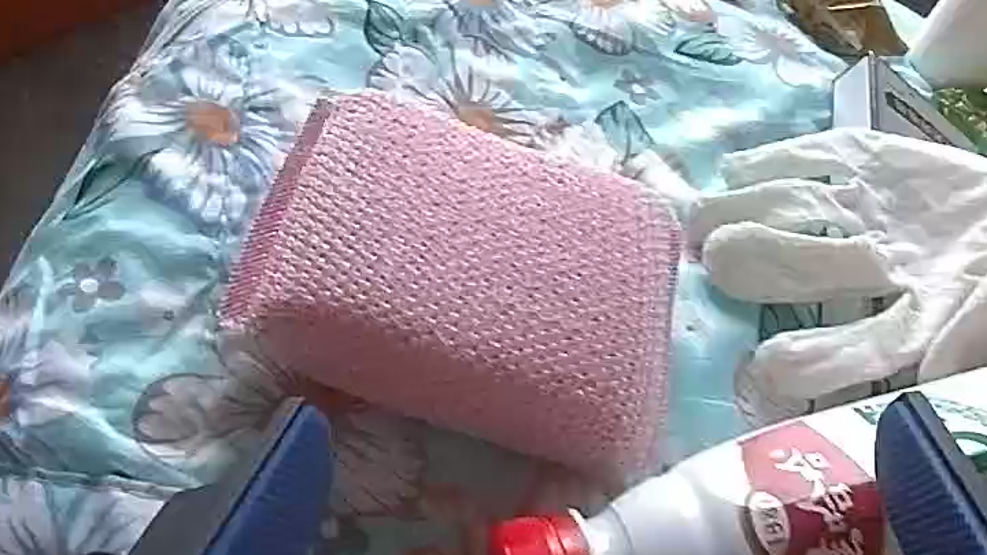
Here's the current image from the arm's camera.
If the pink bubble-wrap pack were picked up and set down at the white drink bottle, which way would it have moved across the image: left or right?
right

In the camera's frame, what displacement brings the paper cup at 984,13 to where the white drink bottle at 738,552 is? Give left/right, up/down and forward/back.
190 mm left, then 175 mm down, then 284 mm back

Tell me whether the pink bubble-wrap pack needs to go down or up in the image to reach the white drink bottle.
down

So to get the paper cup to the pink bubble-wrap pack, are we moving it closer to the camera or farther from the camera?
closer

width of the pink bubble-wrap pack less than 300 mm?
yes

